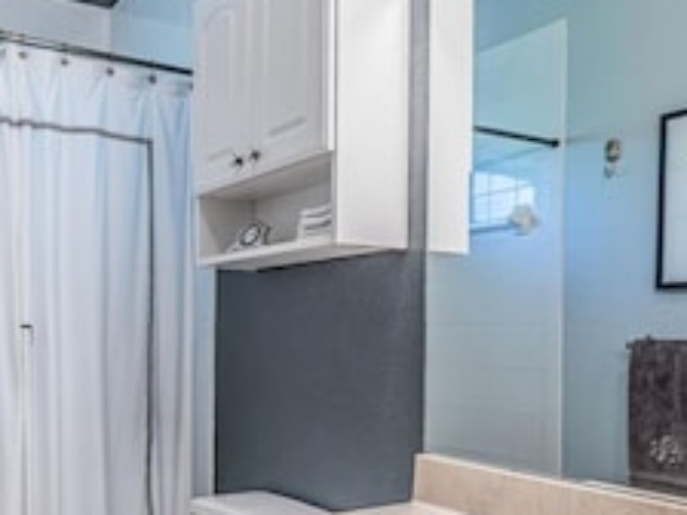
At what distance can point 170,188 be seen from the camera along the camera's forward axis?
2.38 m

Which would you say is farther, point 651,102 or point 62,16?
point 62,16

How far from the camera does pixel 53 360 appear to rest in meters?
2.09

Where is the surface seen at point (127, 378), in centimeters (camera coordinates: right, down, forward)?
(-66, 37, 224)

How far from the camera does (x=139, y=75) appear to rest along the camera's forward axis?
7.82 feet

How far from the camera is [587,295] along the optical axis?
4.72 feet

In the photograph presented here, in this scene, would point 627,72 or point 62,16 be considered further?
point 62,16

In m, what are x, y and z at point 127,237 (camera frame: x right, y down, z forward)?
(-0.66, -0.05, 2.28)

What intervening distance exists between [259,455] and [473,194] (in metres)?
0.98

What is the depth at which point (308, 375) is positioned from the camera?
6.60 ft

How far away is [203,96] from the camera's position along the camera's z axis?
80.1 inches

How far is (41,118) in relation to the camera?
2.15 meters

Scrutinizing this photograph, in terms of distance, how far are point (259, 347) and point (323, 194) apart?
20.4 inches

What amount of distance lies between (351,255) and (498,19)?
0.59 meters

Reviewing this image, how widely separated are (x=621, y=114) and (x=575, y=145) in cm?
9

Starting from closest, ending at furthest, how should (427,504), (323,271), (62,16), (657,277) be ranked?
1. (657,277)
2. (427,504)
3. (323,271)
4. (62,16)

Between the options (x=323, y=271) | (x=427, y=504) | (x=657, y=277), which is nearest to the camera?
(x=657, y=277)

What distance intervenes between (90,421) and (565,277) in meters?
1.37

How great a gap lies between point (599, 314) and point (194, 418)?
4.55 ft

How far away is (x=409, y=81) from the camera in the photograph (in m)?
1.78

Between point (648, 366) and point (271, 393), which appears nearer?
point (648, 366)

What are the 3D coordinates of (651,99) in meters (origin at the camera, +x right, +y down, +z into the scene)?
(0.46, -0.23, 1.37)

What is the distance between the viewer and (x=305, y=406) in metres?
2.01
